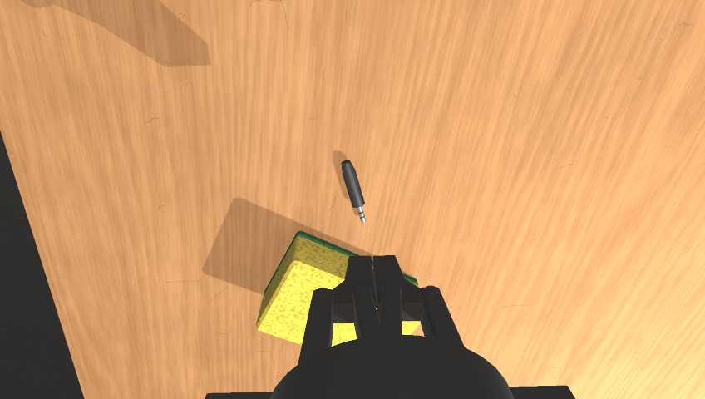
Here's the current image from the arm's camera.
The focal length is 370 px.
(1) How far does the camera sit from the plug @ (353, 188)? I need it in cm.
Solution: From the viewpoint of this photo, the plug @ (353, 188) is 23.0 centimeters away.
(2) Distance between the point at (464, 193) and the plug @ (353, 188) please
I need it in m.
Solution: A straight line from the point at (464, 193) to the plug @ (353, 188) would be 0.075 meters long.
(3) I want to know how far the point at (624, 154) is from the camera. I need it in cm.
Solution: The estimated depth of the point at (624, 154) from the camera is 23.6 centimeters.
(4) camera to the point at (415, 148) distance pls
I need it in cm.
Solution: The range from the camera to the point at (415, 148) is 22.9 centimeters.
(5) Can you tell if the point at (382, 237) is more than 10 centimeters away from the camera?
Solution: Yes.
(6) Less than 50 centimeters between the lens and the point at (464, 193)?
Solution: Yes.
